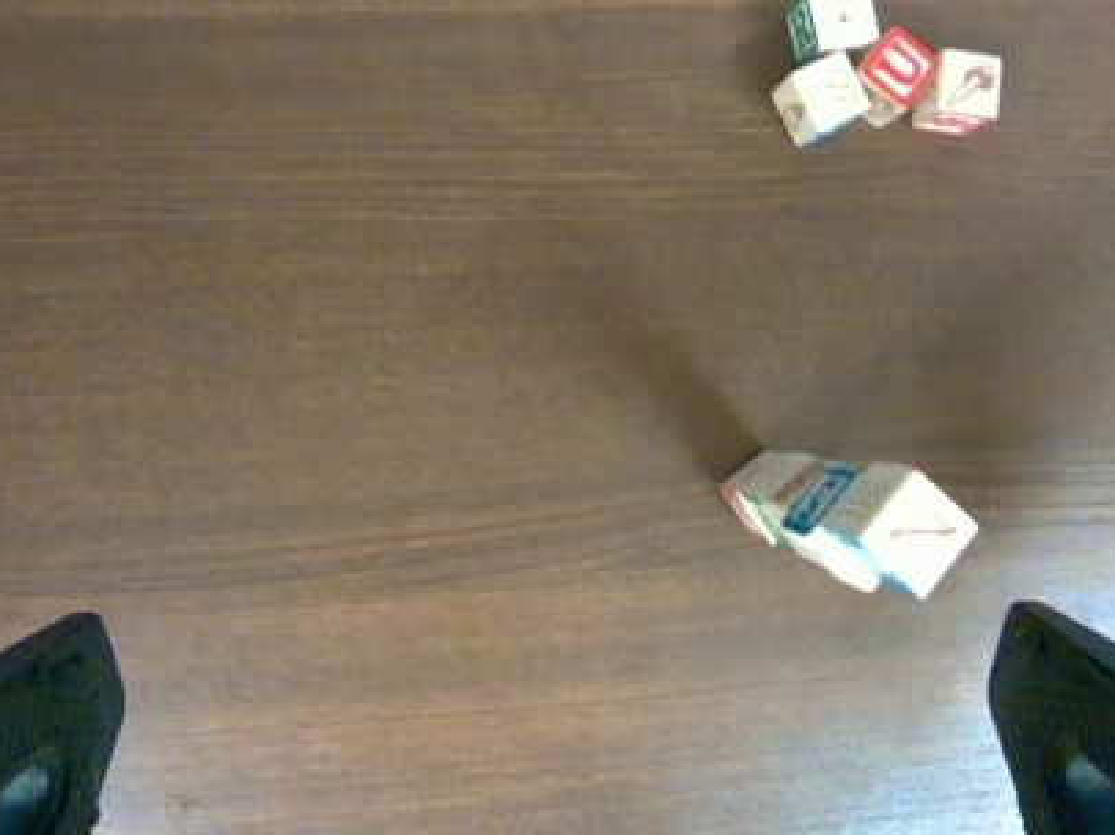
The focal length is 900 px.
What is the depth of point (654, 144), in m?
0.441
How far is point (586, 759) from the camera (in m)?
0.419
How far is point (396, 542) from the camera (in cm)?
41.6
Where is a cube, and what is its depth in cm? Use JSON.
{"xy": [830, 23], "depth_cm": 42.2}
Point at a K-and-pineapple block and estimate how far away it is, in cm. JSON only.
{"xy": [819, 94], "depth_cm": 41.9}
